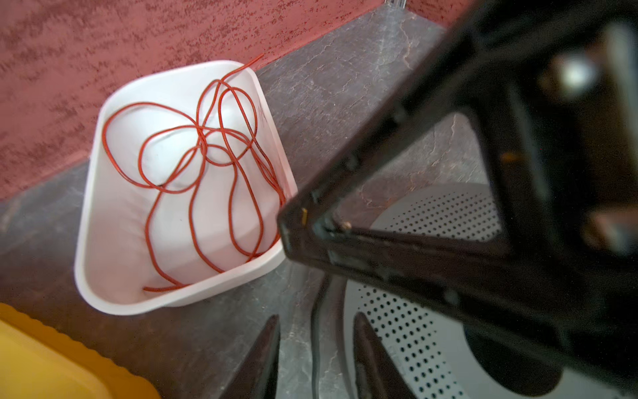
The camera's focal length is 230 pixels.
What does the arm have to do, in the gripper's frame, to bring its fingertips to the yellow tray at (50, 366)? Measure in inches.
left by 6.0, down by 2.0, forward by 0.6
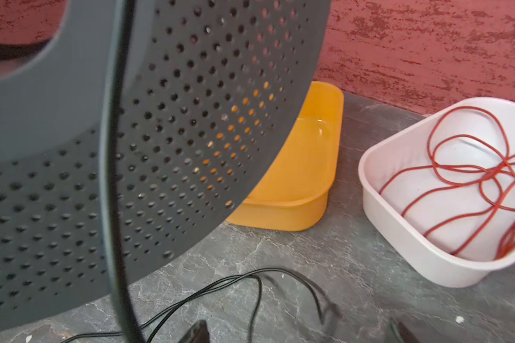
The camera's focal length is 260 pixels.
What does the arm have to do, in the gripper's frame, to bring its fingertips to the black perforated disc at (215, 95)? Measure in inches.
left by 0.9, up by 2.9, forward by 1.0
